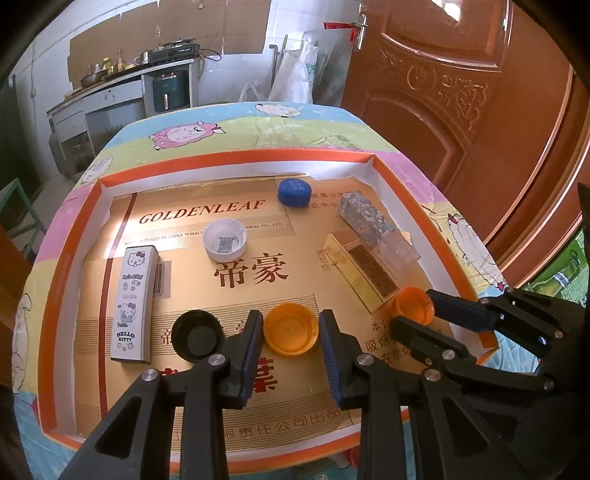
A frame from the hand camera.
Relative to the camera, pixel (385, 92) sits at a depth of 58.0 centimeters.
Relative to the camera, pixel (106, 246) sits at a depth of 14.2 centimeters.
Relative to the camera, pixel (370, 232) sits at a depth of 16.8 centimeters.
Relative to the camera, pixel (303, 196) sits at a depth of 18.9 centimeters.
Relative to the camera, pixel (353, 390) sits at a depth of 6.7 centimeters.
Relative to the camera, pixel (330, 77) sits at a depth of 113.4 centimeters.
